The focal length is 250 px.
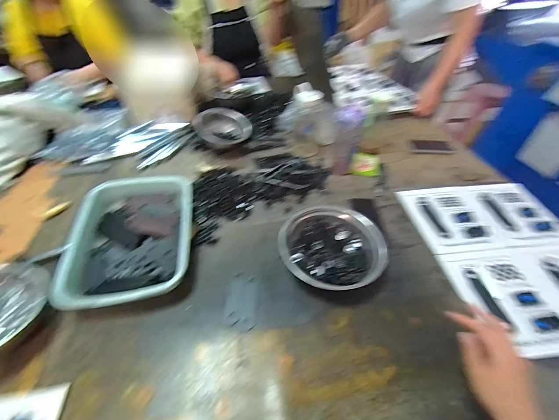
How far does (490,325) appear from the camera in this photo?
0.37 m

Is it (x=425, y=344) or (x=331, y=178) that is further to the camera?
(x=331, y=178)

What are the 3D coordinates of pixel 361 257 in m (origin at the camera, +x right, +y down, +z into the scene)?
(0.188, 0.110, 0.574)

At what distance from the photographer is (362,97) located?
1146 mm

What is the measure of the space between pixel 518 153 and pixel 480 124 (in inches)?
14.65

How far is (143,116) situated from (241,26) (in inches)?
29.86

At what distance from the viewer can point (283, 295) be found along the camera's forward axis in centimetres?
52.4

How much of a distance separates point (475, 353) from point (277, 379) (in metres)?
0.31

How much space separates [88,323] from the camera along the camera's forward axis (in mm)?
473

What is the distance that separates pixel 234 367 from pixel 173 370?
0.10m

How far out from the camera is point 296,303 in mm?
519

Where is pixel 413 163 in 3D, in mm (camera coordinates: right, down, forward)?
(459, -158, 853)

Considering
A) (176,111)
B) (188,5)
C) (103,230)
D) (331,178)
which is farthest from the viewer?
(188,5)

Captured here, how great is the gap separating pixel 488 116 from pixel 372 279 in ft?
6.63

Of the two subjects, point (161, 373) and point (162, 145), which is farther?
point (162, 145)

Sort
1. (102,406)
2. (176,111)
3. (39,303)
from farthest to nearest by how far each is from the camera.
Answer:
(176,111) → (39,303) → (102,406)

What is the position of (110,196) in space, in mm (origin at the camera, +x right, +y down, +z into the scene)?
(-423, -35, 627)

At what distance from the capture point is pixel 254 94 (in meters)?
1.10

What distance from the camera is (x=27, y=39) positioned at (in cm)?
120.9

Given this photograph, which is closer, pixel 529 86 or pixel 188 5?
pixel 188 5

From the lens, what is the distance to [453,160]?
82.8 centimetres

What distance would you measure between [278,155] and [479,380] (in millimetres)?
764

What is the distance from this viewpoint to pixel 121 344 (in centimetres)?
45.9
